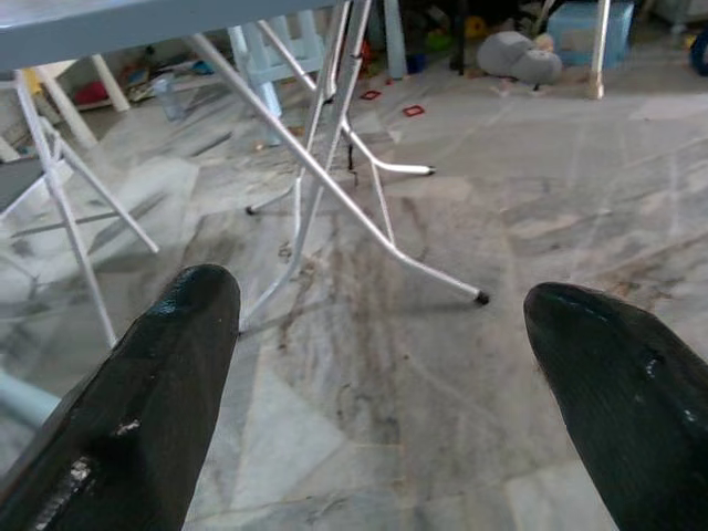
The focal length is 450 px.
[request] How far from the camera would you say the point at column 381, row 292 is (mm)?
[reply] 1140
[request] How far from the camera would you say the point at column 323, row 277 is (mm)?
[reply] 1215
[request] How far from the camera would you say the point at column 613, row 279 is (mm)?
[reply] 1052
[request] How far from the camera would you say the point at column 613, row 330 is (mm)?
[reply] 74
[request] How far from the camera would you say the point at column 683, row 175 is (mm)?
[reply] 1279
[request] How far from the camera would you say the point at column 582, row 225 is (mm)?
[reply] 1199
